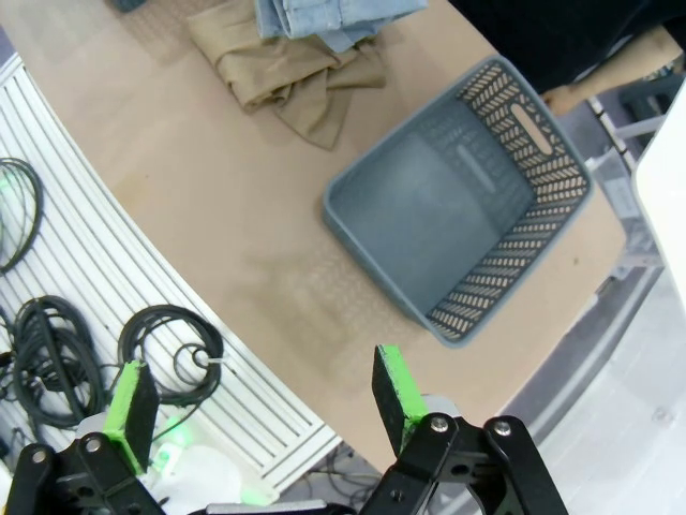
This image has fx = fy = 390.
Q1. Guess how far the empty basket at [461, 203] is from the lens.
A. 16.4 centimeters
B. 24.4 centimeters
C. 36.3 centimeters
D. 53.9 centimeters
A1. D

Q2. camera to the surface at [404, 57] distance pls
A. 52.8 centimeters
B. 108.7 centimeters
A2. A

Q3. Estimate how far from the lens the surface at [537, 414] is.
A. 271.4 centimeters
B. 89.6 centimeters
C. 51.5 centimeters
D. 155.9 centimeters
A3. D

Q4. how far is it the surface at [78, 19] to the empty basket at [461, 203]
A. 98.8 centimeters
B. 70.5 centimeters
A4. B

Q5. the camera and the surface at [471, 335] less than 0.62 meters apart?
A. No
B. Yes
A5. B

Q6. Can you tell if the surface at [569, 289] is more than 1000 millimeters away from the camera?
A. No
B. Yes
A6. A

